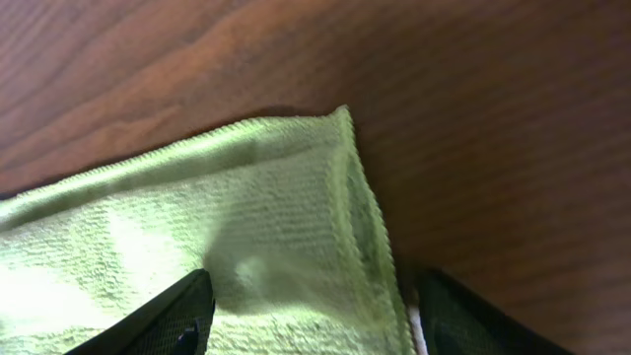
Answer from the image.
The side of the gripper that the green cloth at <244, 203> is on is the left.
Projected onto the approach axis, the distance from the fingertips to the green cloth at <244, 203> comes to 0.6 inches.
The up/down offset of the green cloth at <244, 203> from the tool axis, in the gripper's own frame, is 0.9 inches up.
